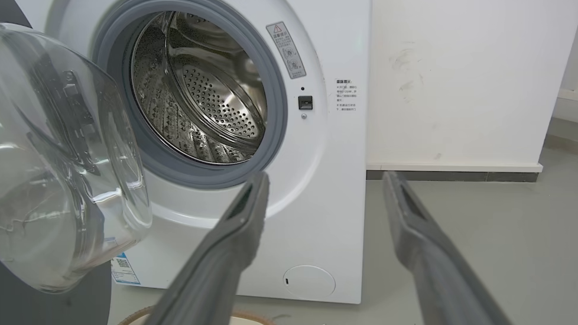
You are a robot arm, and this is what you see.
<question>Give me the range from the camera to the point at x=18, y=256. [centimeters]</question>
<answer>23.4 cm.</answer>
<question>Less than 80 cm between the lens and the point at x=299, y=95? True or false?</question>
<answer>True.</answer>
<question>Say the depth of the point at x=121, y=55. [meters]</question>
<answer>0.537 m.</answer>
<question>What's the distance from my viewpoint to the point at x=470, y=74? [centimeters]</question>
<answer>89.3 cm.</answer>
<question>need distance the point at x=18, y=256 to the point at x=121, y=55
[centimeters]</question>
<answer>40.7 cm.</answer>
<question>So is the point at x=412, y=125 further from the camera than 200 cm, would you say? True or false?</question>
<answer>False.</answer>
